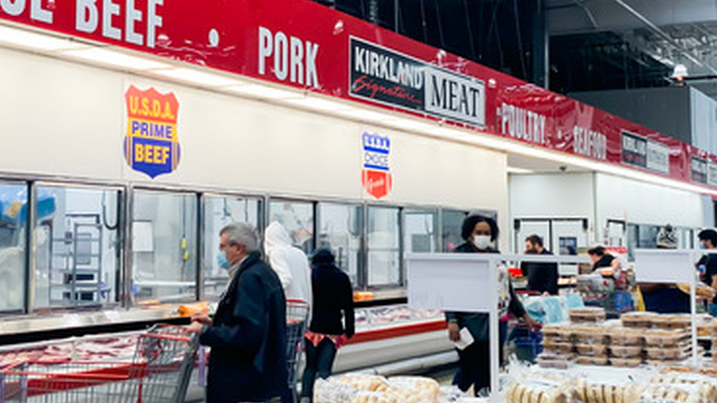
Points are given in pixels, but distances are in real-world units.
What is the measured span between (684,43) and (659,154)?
6.35 metres

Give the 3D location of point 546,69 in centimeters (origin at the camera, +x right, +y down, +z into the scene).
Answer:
(364, -258, 2027)

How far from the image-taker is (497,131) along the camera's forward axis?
12218 mm

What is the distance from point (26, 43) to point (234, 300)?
2.76 meters

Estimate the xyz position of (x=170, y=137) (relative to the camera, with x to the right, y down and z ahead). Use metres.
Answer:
(-1.53, -0.52, 8.28)

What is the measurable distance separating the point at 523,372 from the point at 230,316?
1.42 meters

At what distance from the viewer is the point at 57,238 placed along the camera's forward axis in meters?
7.35

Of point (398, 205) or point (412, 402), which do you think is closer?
point (412, 402)

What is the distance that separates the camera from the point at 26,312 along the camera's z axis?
23.3ft

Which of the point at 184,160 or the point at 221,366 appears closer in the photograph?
the point at 221,366

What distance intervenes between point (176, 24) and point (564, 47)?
797 inches

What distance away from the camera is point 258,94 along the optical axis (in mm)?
8807

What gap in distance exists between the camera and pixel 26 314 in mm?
7089

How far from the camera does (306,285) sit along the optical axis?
304 inches

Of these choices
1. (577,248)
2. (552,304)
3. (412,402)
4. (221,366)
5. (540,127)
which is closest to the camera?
(412,402)

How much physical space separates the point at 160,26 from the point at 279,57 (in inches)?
58.2

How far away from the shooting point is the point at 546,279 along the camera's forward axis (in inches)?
473

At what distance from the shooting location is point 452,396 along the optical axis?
430cm

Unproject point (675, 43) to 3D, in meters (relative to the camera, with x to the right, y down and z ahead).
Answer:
(7.04, -3.53, 23.42)

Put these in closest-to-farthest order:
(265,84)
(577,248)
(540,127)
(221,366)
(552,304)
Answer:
(221,366), (265,84), (552,304), (540,127), (577,248)

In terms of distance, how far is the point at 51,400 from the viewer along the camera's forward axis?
4.98 metres

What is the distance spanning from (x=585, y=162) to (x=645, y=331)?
10.2 meters

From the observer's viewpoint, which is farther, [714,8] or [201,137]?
[714,8]
